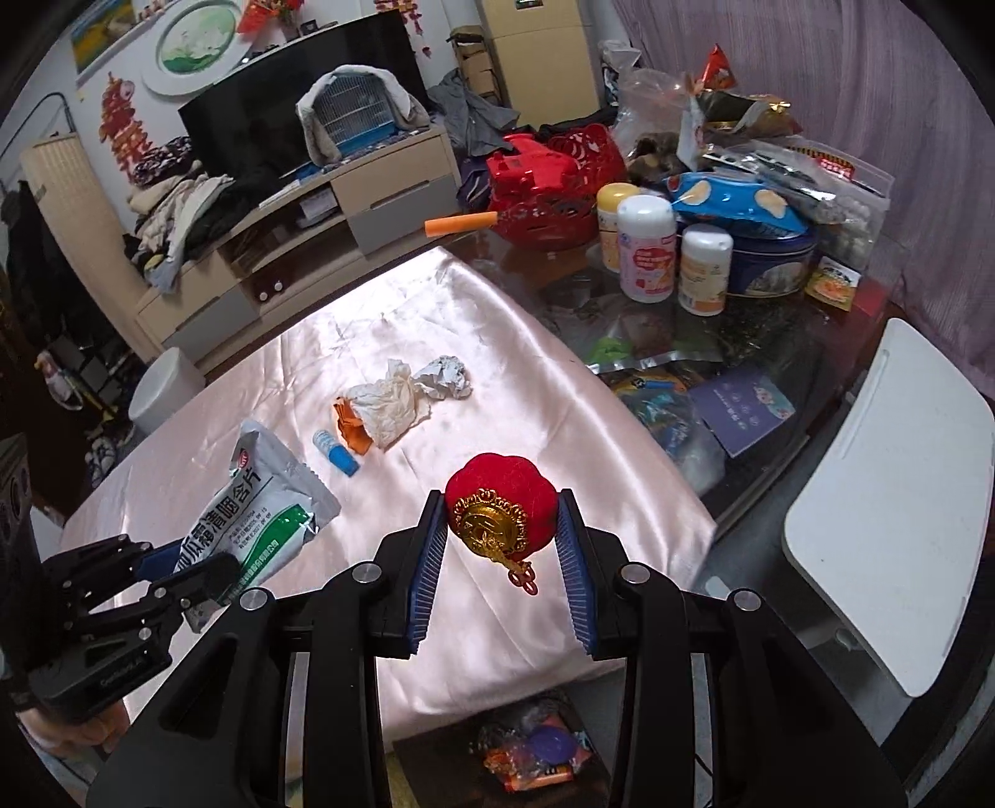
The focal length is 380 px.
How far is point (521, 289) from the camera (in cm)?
44.2
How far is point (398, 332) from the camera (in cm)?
42.4
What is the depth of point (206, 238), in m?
1.025
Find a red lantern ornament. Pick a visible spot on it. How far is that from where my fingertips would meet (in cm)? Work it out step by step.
Where the fingertips would meet: at (499, 514), depth ≈ 12.9 cm
Red lantern ornament: at (501, 501), depth ≈ 10.9 cm
Forward = object depth − fingertip depth = 10.9 − 12.9 = -2.0 cm
Right of the fingertips ≈ 0.0 cm
Down from the fingertips ≈ -1.0 cm
Straight-line distance = √(forward² + right² + down²) = √((-2.0)² + 0.0² + (-1.0)²) = 2.2 cm
